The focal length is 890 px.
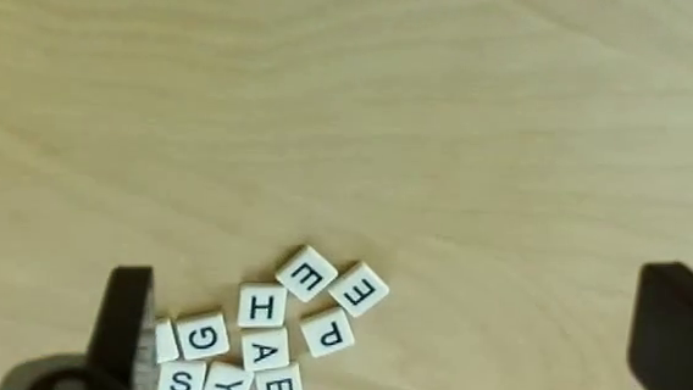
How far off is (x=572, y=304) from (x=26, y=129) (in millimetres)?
238

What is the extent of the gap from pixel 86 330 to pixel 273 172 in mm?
101

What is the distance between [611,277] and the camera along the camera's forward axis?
39.5cm

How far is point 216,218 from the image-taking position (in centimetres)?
34.3

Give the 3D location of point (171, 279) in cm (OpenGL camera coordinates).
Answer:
(-7.0, -3.4, -35.0)

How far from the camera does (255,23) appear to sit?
0.313 m

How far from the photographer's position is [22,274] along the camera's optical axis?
33.5 cm

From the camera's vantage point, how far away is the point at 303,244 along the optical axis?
1.168 feet

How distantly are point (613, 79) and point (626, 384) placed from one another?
0.149 meters

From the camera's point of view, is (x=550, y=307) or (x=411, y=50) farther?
(x=550, y=307)

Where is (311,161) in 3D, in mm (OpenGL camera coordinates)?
(-14, 13, -341)

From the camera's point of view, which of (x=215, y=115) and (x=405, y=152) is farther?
(x=405, y=152)

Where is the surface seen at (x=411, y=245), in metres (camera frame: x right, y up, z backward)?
(0.025, -0.020, -0.367)

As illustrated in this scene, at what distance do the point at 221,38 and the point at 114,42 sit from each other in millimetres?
38

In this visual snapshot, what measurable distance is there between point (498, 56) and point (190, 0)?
0.115 meters

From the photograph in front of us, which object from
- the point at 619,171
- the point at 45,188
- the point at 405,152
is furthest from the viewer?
the point at 619,171

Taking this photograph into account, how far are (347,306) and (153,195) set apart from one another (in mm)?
94

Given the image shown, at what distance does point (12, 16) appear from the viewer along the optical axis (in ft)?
0.960

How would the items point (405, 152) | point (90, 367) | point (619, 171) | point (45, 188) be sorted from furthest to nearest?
point (619, 171), point (405, 152), point (45, 188), point (90, 367)

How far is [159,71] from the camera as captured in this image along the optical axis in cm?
31.2

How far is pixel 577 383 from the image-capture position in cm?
41.7

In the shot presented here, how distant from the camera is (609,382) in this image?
1.380ft

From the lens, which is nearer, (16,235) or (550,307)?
(16,235)
